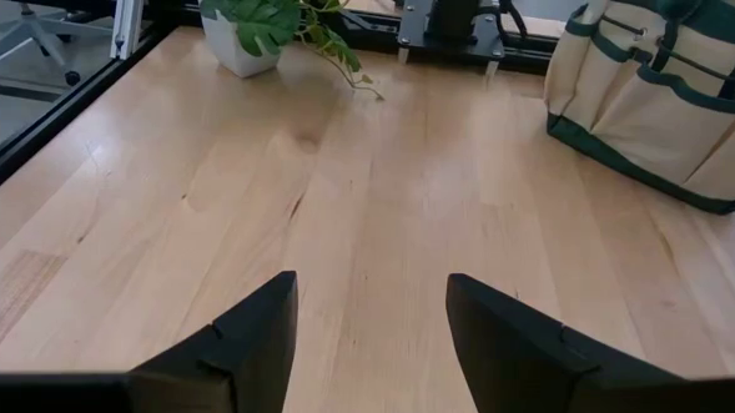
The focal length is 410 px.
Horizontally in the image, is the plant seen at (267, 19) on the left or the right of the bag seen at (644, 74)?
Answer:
left
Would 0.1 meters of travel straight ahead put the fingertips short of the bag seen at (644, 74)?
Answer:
Yes
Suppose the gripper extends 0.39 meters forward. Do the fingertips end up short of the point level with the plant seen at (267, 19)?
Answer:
No
